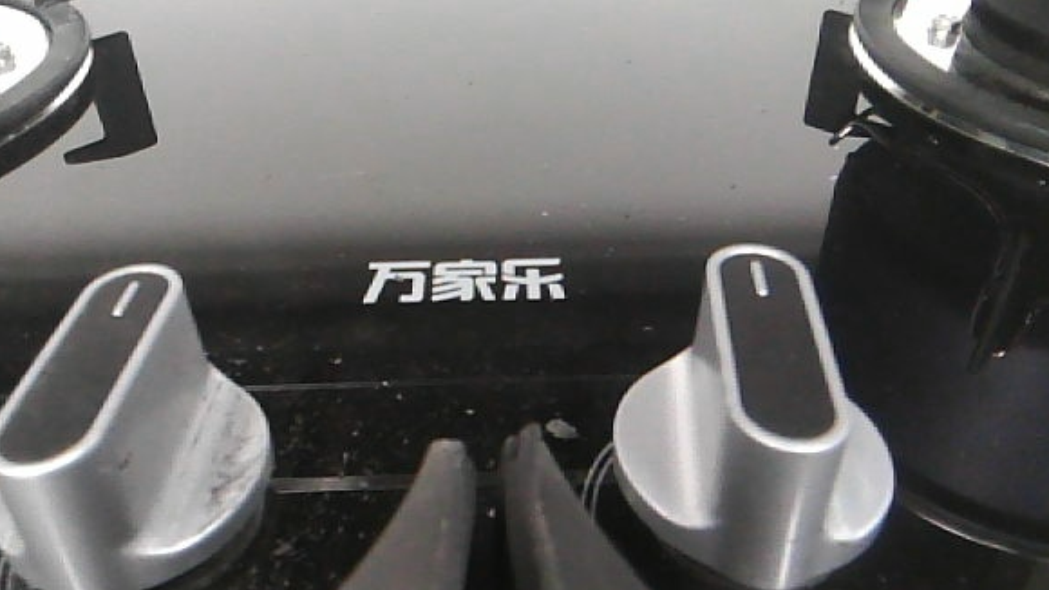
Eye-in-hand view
The distance from the camera to the silver knob at (749, 460) is 12cm.
The silver knob at (749, 460) is roughly 4cm across.
